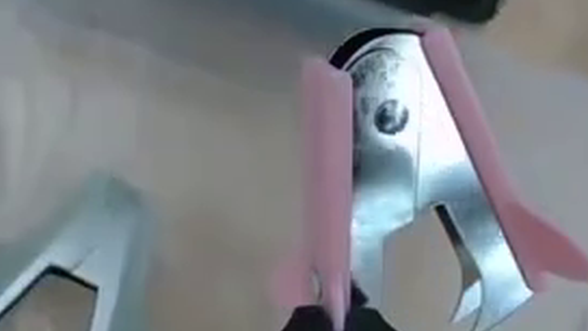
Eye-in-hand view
The range from the camera to the grey-white staple remover at pixel x=96, y=245 is 169 mm.
From the viewpoint of this photo, the pink staple remover at pixel x=405, y=165 is 119 mm away.
The camera is separated from the point at x=55, y=159 by 181 mm.
Along the camera's viewing axis, the point at x=491, y=197 is 124 mm out.
From the lens, the point at x=543, y=299 is about 210 mm away.
By my estimate, the point at x=548, y=139 is 221 mm from the camera.
distance from the pink staple remover at pixel x=405, y=165 to the point at x=543, y=299 is roughly 114 mm
